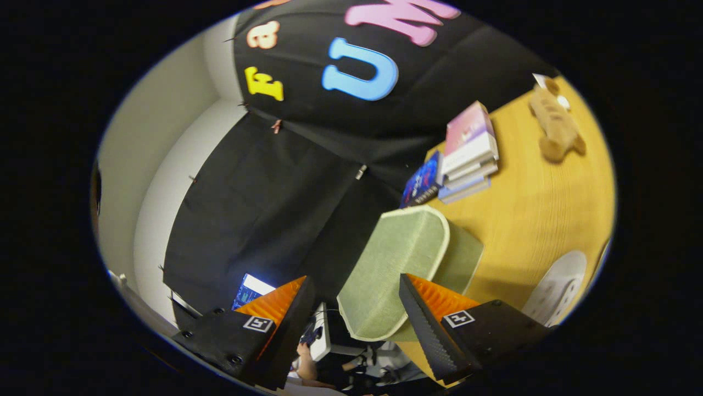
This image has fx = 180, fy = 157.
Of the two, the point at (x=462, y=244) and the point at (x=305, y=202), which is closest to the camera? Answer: The point at (x=462, y=244).
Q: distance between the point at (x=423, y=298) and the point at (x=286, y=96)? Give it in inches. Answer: 42.1 inches.
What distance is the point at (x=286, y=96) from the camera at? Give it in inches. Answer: 29.4 inches.
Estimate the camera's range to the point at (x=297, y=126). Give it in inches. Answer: 40.7 inches.
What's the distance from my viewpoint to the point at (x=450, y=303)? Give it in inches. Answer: 3.3 inches.
